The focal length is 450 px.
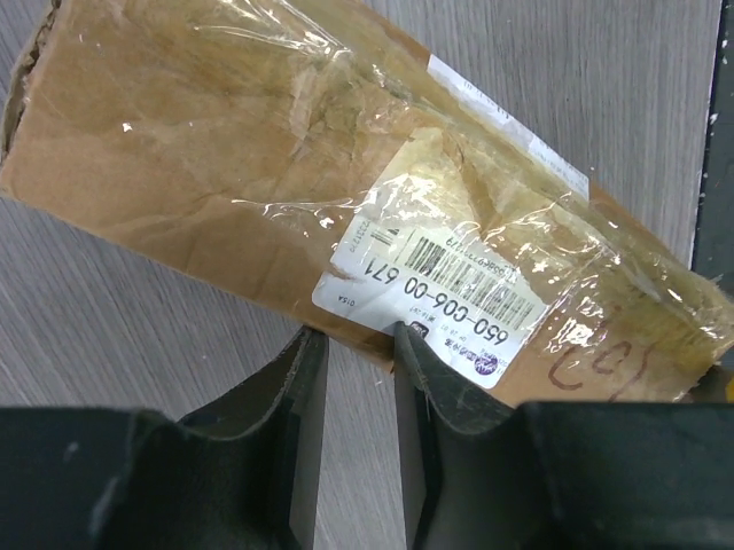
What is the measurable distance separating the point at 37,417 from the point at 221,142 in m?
0.10

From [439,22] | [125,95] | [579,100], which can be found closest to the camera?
[125,95]

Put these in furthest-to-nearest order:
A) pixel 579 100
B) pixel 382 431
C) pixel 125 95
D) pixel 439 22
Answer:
1. pixel 382 431
2. pixel 579 100
3. pixel 439 22
4. pixel 125 95

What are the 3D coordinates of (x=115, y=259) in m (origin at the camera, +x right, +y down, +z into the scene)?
(-0.104, -0.007, 0.184)

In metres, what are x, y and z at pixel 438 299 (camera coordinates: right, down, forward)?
(0.022, 0.007, 0.144)

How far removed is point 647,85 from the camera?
195 millimetres

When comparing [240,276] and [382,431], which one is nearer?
[240,276]

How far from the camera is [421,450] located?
74mm

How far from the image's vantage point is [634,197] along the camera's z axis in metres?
0.21

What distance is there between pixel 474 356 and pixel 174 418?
0.493 ft

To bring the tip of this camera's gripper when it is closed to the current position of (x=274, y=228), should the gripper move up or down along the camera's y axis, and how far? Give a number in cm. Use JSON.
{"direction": "up", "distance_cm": 3.2}

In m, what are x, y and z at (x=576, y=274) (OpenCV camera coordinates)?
(0.068, -0.001, 0.146)

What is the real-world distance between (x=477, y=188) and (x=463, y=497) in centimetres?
9.8

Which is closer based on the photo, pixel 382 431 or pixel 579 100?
pixel 579 100

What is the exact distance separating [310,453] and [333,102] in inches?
3.50

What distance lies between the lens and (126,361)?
20.1 cm

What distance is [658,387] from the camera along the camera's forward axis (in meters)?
0.16

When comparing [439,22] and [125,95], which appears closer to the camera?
[125,95]

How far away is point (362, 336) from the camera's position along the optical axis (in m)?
0.14

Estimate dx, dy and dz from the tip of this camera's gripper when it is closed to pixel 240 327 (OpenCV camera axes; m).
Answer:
(-0.055, 0.004, 0.055)

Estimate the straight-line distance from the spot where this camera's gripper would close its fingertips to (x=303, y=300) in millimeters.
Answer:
25

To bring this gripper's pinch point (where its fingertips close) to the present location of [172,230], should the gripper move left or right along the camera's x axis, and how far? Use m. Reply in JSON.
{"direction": "left", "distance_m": 0.049}

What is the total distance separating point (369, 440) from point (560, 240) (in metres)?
0.15

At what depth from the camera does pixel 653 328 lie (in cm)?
15.3

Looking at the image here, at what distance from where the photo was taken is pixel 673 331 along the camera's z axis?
0.502 feet

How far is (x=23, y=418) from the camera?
33 mm

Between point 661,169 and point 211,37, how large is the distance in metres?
0.20
